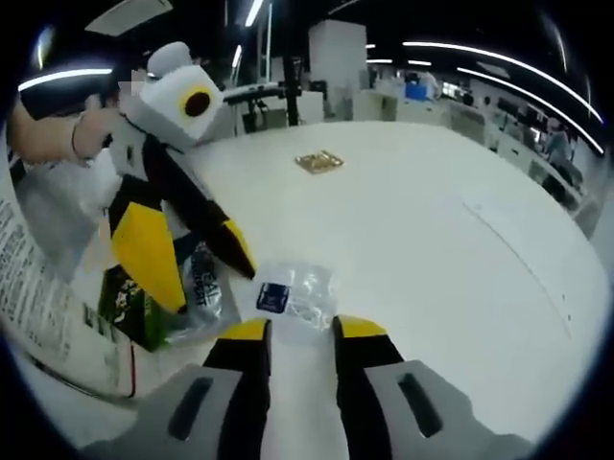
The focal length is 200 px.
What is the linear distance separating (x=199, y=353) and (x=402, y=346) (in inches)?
5.23

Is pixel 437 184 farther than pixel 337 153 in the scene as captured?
No

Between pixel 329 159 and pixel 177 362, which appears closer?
pixel 177 362

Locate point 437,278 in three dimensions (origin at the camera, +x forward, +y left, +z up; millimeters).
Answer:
(140, -112, -40)

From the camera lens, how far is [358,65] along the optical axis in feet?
9.469

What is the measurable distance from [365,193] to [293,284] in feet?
0.495

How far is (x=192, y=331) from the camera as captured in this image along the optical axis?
114mm

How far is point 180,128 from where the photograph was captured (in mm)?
126

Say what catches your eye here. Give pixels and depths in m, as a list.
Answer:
- dark blue label (272,298): 0.137 m

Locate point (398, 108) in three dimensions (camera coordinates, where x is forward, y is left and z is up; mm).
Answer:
(2182, -1284, 1662)

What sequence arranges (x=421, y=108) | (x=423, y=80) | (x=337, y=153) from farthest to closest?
(x=423, y=80)
(x=421, y=108)
(x=337, y=153)

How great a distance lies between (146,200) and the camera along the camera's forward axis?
78 mm

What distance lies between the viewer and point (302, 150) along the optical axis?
361 millimetres

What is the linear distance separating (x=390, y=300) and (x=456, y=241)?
0.111 meters

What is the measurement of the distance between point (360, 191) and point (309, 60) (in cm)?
424.5

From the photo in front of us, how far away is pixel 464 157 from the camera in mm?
372

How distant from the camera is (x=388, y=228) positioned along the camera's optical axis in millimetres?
189

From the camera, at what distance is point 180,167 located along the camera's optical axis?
0.142 m
